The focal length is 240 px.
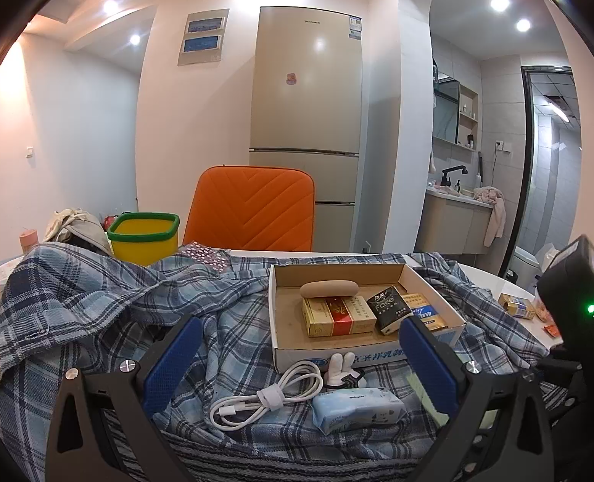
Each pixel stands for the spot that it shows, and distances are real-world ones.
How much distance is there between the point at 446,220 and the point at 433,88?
92.0 cm

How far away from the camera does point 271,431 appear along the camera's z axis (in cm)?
14.6

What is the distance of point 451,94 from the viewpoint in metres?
1.38

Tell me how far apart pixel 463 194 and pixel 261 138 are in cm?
172.4

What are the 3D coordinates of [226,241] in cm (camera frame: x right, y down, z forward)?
(-18.9, -0.1, 61.3)

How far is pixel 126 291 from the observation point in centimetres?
16.6

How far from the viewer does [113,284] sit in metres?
0.17

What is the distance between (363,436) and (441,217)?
150.2 centimetres

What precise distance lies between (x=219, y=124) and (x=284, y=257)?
130.8 centimetres

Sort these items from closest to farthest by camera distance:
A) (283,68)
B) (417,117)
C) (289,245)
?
(289,245) < (283,68) < (417,117)

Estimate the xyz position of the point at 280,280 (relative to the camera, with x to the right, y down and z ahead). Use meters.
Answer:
(-0.027, 0.065, 0.379)

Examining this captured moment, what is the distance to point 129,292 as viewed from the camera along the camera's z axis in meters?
0.16

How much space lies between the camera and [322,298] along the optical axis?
0.32 m

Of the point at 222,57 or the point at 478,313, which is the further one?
the point at 222,57

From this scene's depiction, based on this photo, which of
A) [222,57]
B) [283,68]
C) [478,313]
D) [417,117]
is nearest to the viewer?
[478,313]

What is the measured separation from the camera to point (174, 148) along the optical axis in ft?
4.59

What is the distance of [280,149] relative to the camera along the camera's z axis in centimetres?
102.3

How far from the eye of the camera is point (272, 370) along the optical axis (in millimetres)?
219

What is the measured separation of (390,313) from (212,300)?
0.24 m

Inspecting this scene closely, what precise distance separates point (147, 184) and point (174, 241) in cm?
146.5

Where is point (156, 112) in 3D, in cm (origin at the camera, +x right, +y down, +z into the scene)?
(-101.2, -93.7, 127.6)

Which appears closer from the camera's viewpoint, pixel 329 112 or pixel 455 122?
pixel 329 112

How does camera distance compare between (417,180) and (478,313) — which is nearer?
(478,313)
